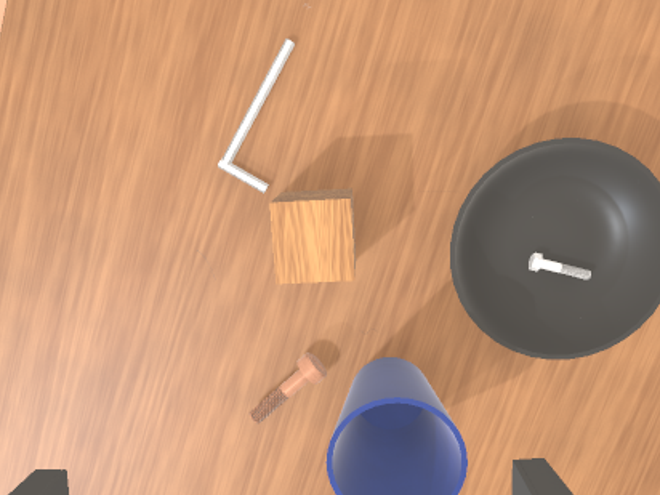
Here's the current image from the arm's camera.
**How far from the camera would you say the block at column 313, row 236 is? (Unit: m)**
Roughly 0.347 meters

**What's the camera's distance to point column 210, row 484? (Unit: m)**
Roughly 0.437 meters

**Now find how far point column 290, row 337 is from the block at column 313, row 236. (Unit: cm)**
Roughly 9.4 centimeters

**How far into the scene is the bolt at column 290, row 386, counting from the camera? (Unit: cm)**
Roughly 40.6 centimeters

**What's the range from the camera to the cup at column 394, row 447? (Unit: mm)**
Roughly 400 millimeters

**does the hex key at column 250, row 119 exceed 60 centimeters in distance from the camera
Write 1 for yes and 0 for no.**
0

